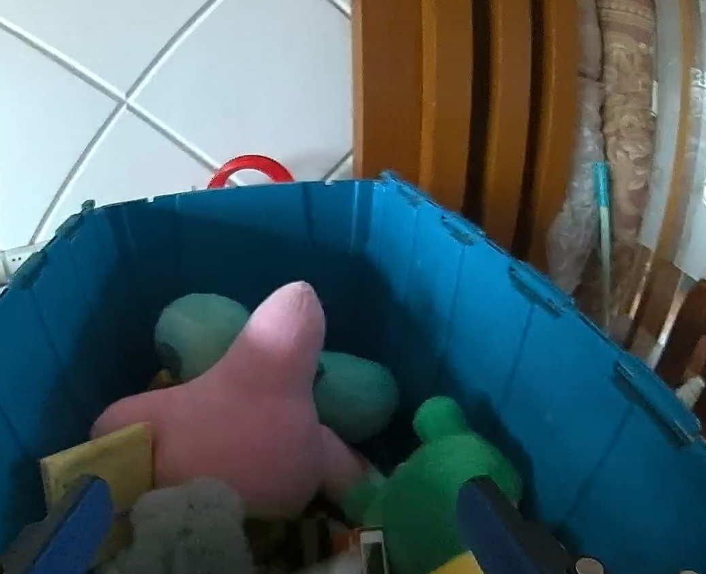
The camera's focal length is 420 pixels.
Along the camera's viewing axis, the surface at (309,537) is 263 mm out.
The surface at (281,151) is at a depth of 818 mm.
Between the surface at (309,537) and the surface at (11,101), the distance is 911 mm.
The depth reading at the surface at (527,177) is 872 mm.
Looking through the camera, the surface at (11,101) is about 576 mm away.
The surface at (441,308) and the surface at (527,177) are 629 mm apart.
